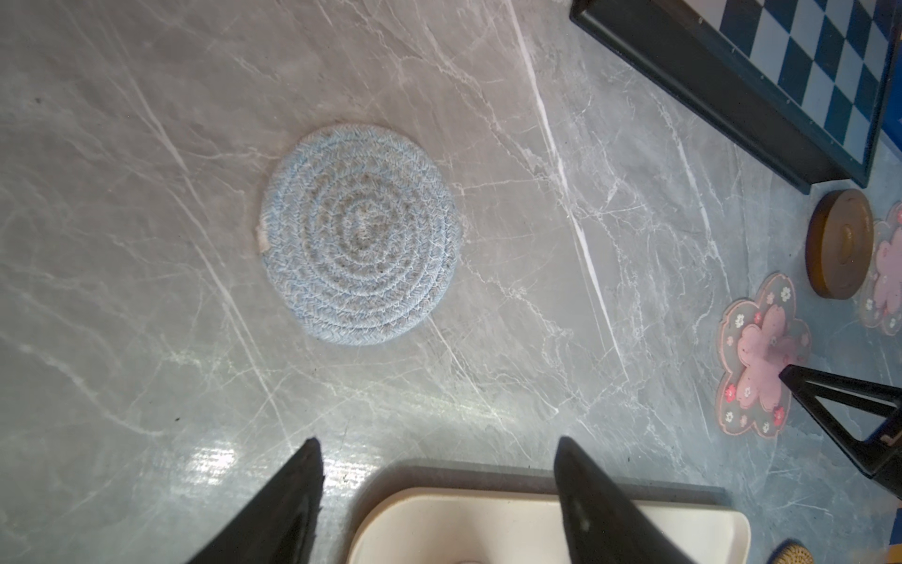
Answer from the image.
- the blue-grey braided coaster at (360, 234) lateral displacement from the jaws (cm; use signs: + is right): -4.0
- Up/down (gripper camera) from the gripper axis to the blue-grey braided coaster at (360, 234): up
